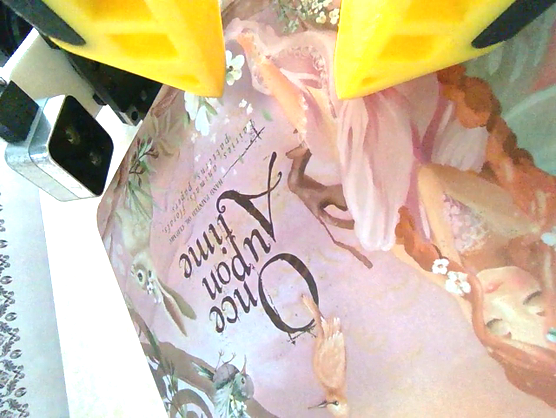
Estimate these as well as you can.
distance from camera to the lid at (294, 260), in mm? 114
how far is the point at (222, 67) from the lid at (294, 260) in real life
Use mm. 63
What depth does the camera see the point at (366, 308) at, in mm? 98
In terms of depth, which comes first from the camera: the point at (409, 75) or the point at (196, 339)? point at (409, 75)
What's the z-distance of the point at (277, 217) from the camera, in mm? 118
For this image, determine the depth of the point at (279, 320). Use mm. 119
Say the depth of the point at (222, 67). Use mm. 89
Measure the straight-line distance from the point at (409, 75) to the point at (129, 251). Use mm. 165
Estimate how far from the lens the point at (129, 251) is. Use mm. 184
